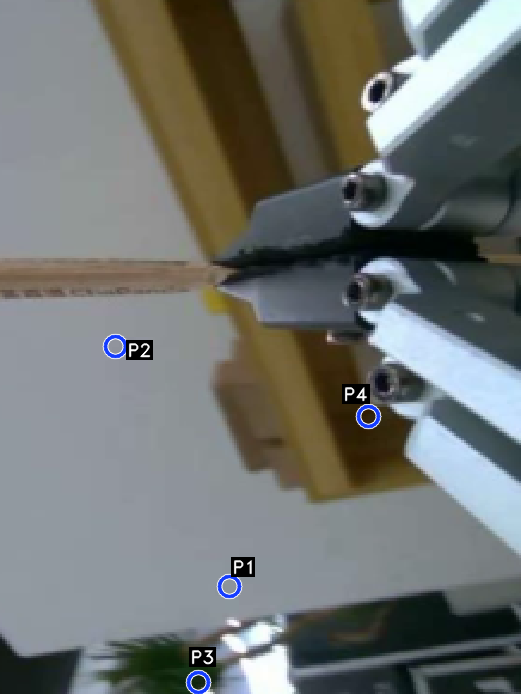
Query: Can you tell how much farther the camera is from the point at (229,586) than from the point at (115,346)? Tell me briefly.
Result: 0.5 m, approximately.
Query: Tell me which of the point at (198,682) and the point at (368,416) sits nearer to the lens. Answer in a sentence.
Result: The point at (368,416) is nearer.
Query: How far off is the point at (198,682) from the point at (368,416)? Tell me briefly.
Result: Best guess: 1.7 m.
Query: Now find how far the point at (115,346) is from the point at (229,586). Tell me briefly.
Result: Around 1.2 m, point to point.
